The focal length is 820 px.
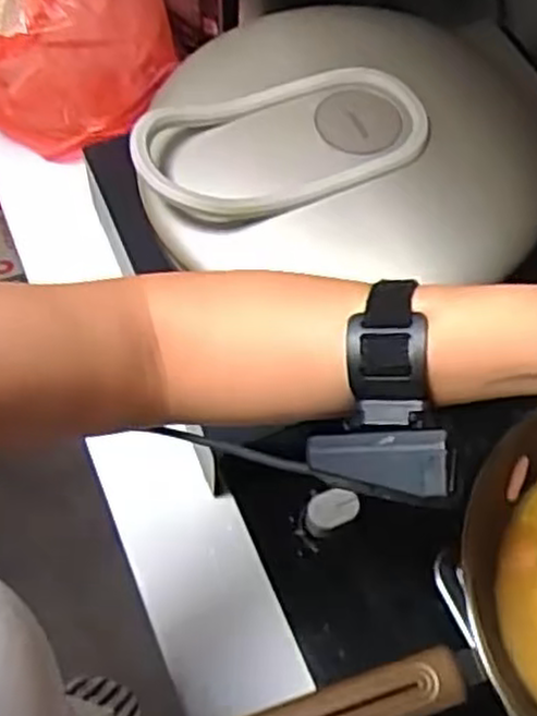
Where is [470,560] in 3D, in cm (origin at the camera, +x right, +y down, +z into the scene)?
(15.0, 15.0, 59.5)

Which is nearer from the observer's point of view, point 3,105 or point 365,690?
point 365,690

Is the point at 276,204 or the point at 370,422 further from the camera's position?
the point at 276,204

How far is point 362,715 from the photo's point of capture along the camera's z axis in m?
0.469

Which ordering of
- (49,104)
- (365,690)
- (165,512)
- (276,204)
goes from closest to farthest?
1. (365,690)
2. (276,204)
3. (165,512)
4. (49,104)

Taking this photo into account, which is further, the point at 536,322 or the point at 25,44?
the point at 25,44

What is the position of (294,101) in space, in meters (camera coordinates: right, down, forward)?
(0.022, -0.209, 0.676)

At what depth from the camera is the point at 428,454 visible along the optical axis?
1.174 feet

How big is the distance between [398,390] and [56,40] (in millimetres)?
556

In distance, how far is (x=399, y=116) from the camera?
687mm

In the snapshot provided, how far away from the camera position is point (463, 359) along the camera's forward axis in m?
0.357

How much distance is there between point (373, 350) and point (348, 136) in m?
0.341

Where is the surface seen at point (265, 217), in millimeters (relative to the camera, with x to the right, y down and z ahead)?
(-2, -108, 634)

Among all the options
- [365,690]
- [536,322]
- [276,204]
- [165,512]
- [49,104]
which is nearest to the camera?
[536,322]

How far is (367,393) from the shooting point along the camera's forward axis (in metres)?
0.373

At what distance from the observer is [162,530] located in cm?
69.4

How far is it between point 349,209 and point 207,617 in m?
0.349

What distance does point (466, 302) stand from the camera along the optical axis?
359mm

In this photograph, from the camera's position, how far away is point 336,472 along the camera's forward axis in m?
0.378

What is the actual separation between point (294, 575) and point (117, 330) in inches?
16.80

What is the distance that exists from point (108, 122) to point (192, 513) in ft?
1.454

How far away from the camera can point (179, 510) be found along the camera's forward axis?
2.314 feet

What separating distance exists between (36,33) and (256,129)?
0.786ft
